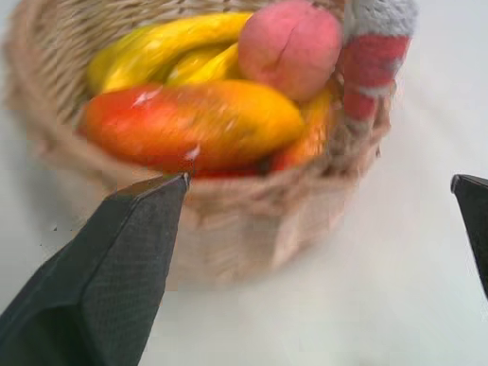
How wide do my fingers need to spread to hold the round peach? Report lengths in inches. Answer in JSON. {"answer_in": 2.3}
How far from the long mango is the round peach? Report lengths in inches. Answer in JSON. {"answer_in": 3.0}
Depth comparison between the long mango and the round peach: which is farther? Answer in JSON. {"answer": "round peach"}
